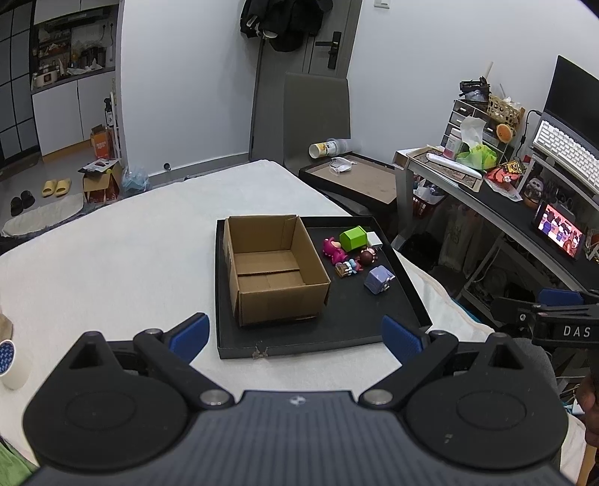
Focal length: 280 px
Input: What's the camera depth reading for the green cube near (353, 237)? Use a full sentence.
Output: The scene depth at the green cube near (353, 237) is 64.7 centimeters.
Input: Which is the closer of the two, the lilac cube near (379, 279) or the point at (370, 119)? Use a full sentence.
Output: Of the lilac cube near (379, 279) and the point at (370, 119), the one in front from the camera's view is the lilac cube near (379, 279).
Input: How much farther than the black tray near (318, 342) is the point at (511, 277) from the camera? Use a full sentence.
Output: The range offset of the point at (511, 277) beyond the black tray near (318, 342) is 41.2 centimeters.
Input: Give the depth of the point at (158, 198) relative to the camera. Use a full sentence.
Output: The point at (158, 198) appears at a camera distance of 75.6 centimeters.
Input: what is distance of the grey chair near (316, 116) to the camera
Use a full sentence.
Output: The camera sees the grey chair near (316, 116) at a depth of 111.4 centimeters.
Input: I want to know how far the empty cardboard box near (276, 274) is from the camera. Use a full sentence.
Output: The estimated depth of the empty cardboard box near (276, 274) from the camera is 57.6 centimeters.
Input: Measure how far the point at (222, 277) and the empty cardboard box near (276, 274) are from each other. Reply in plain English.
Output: Straight-line distance, the point at (222, 277) to the empty cardboard box near (276, 274): 11.0 centimeters.
